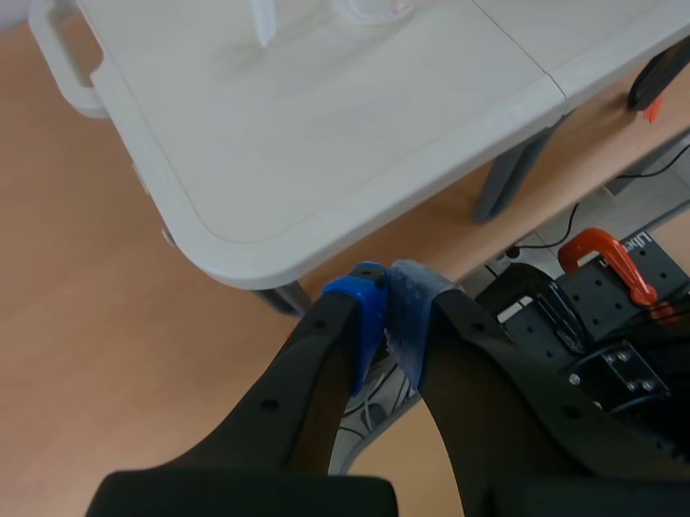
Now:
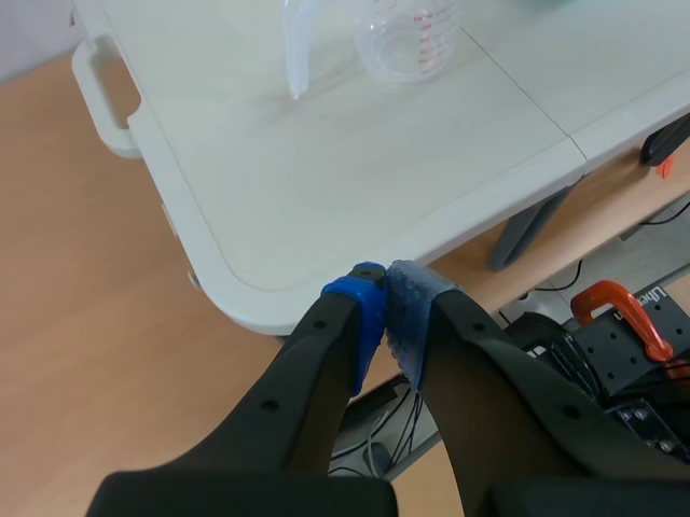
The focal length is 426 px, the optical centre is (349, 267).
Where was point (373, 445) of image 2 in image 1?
[370, 406]
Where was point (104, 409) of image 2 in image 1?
[97, 378]
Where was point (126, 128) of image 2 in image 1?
[90, 86]
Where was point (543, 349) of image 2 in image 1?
[530, 299]
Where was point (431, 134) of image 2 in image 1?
[406, 77]
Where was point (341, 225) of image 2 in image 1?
[315, 175]
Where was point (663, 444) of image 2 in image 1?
[645, 383]
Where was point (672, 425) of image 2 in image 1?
[653, 364]
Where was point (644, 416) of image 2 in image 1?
[627, 358]
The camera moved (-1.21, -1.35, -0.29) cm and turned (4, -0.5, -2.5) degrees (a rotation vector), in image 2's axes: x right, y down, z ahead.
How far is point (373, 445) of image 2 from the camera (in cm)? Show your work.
Match in image 1: (370, 406)
Lens distortion: small
With the camera's turn undone = (370, 406) rotated by (-4, 0.5, 2.5) degrees = (367, 441)
Shift in x = 367 − 373 = -6 px, too small to triangulate
Depth ≈ 107.4 cm
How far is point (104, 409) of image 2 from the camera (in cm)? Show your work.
Match in image 1: (97, 378)
Lens distortion: small
With the camera's turn undone = (97, 378) rotated by (-4, 0.5, 2.5) degrees = (92, 398)
Shift in x = 92 − 104 = -12 px
Pixels from centre = 92 − 349 = -257 px
Depth = (focal length × move right − pixels from centre × move ahead) / shift = (426 × (-1.21) − (-257) × (-0.29)) / (-12) = (-515.46 − 74.53) / (-12) = -589.99 / (-12) = 49.2 cm
